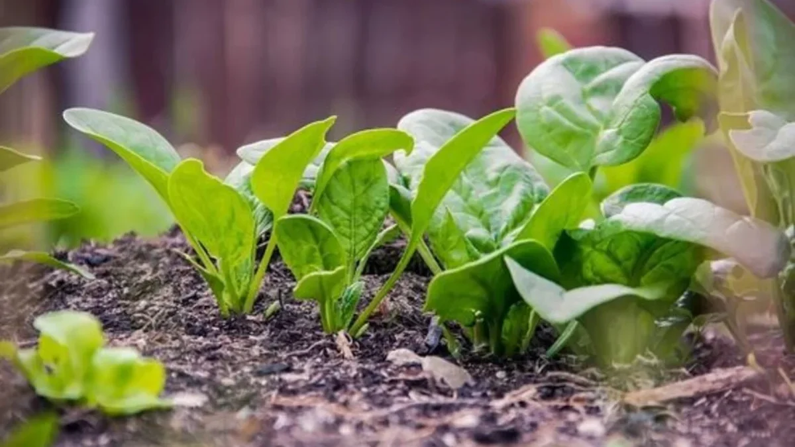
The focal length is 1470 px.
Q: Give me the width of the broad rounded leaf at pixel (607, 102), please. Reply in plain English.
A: That'd be about 44 mm.
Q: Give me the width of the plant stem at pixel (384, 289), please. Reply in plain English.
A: That'd be about 3 mm.
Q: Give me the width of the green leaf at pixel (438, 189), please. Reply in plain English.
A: That'd be about 21 mm.
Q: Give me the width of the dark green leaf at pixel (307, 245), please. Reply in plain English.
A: That'd be about 27 mm.
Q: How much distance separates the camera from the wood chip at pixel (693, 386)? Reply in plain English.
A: Roughly 477 mm from the viewpoint.
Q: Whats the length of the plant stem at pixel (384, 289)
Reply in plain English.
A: Best guess, 39 mm.
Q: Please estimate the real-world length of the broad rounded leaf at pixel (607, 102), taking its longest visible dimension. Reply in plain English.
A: It's 76 mm long.
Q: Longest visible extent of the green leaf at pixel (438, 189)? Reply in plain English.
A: About 92 mm, I think.
